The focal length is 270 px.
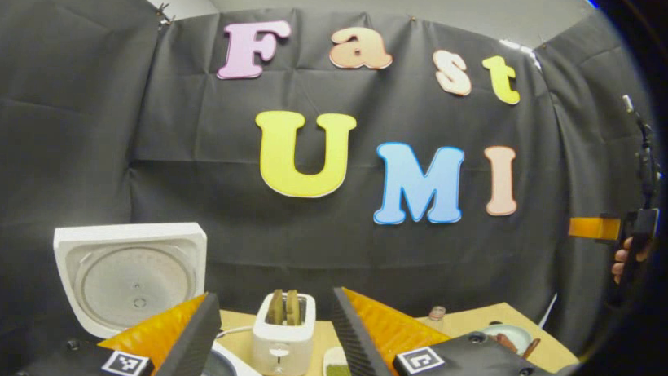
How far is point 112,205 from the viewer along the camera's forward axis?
2.311ft

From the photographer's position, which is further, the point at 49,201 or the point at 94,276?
the point at 49,201

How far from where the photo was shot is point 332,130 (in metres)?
0.886

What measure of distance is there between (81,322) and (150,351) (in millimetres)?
401

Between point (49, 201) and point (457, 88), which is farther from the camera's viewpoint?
point (457, 88)

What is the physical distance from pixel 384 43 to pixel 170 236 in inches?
42.12

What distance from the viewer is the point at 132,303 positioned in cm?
30.0

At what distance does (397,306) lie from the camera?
0.898 meters

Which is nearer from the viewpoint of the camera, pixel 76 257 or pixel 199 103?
pixel 76 257

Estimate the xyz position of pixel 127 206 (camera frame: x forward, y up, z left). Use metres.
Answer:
(0.782, -0.094, 0.801)

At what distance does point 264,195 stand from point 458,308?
0.969 m

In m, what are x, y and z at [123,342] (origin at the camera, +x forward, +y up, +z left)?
(0.062, -0.076, 0.080)

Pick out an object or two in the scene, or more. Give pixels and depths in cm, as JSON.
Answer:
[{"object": "white toaster", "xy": [281, 345], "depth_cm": 45.1}]

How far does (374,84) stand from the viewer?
35.73 inches

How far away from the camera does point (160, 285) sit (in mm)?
340

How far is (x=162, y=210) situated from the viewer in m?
0.812

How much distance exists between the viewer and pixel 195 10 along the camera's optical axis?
1.604 m

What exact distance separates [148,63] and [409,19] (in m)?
1.204
